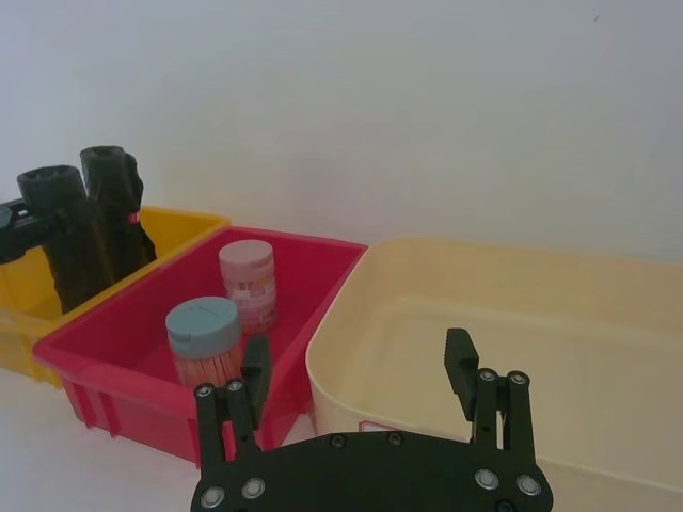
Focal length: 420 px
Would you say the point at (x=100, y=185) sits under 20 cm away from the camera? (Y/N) N
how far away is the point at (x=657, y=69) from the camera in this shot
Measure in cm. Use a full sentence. From the lens, the point at (x=657, y=69) is about 36.4 cm away.
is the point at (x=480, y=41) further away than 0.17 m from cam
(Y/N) Y
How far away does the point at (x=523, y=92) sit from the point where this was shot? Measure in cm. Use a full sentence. Seen from the camera, the point at (x=523, y=92) lies at a depth of 40.6 cm.
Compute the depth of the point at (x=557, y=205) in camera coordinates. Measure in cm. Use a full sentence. The point at (x=557, y=205) sits 44.1 cm from the camera.
